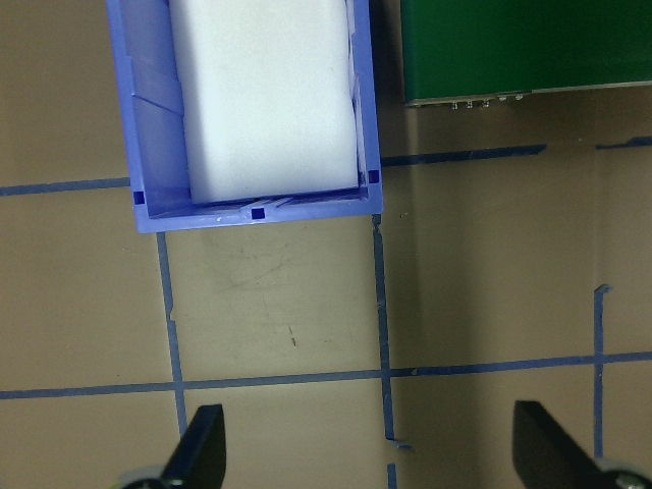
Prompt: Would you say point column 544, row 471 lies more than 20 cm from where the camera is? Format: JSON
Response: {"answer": false}

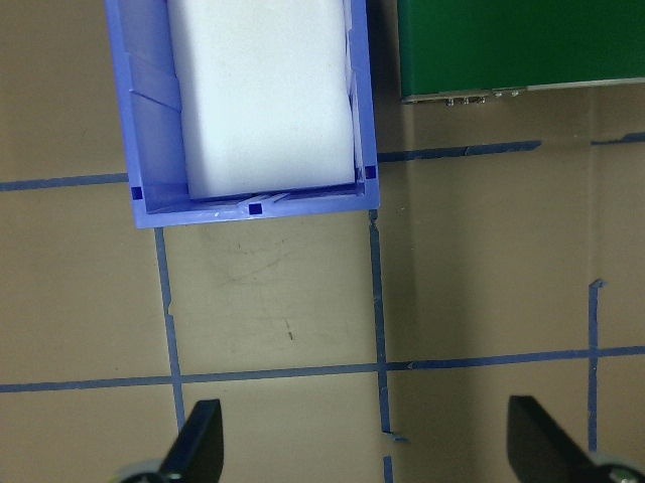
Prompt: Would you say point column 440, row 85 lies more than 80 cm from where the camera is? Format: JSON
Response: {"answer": false}

